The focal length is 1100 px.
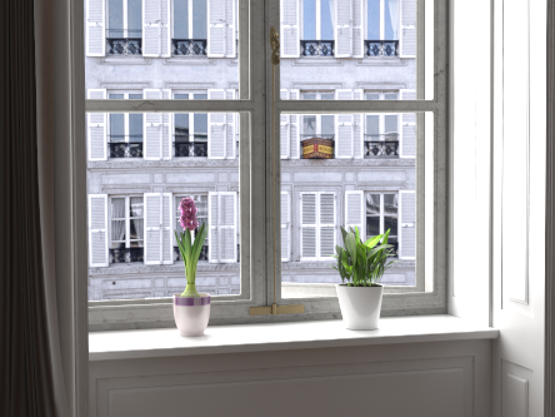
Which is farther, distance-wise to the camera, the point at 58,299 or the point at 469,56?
the point at 469,56

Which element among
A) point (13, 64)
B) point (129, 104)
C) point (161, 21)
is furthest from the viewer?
point (161, 21)

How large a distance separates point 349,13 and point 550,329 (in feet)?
12.4

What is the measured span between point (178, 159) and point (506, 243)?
3338 millimetres

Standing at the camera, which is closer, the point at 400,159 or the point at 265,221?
the point at 265,221

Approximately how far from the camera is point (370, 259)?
12.8 feet

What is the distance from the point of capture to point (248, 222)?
163 inches

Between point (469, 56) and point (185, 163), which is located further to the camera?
point (185, 163)

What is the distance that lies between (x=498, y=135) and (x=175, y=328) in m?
1.32

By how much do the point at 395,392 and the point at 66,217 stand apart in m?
1.41

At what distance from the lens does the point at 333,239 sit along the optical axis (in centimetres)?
707

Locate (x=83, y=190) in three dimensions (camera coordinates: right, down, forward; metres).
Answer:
(-0.56, -0.05, 3.16)

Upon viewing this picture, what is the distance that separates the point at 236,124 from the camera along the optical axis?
6932 mm

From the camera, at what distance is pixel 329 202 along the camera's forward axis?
7.06 m

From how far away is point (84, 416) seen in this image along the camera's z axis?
3.19m

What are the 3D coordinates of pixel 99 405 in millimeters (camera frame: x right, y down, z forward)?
(-579, 636, 3568)

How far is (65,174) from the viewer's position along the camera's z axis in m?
3.09

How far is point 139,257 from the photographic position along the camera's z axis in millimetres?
6827

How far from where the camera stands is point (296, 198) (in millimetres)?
7030

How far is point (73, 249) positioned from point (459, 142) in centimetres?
166

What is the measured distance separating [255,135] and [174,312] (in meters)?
0.71

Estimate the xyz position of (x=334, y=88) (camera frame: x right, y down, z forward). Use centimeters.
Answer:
(36, -76, 702)

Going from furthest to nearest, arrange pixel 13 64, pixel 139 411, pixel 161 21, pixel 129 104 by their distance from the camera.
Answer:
pixel 161 21 → pixel 129 104 → pixel 139 411 → pixel 13 64
